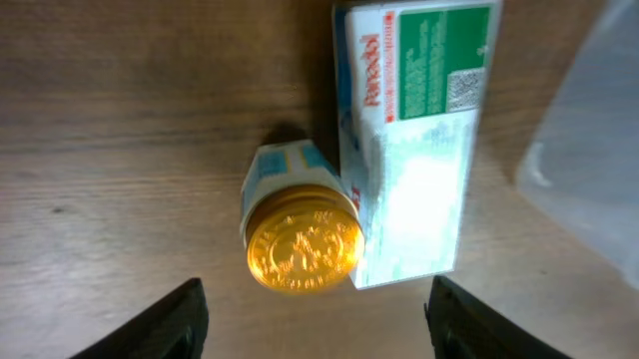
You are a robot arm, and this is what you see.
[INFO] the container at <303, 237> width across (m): 0.04
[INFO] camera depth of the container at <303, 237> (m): 0.10
